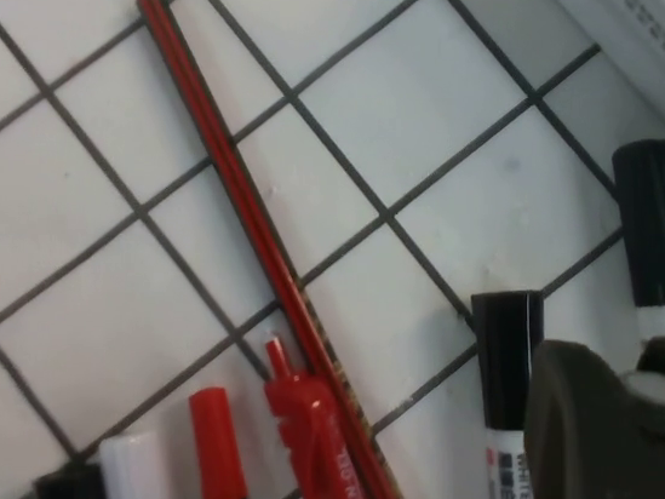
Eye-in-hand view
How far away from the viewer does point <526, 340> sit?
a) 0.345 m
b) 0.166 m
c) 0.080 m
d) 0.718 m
b)
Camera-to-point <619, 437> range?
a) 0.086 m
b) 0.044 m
a)
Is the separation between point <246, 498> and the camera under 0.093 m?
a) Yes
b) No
b)
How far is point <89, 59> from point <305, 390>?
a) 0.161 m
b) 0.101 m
b)
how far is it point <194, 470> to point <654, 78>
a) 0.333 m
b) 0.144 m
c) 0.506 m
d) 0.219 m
b)
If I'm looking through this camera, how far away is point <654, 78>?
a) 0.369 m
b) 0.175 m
b)
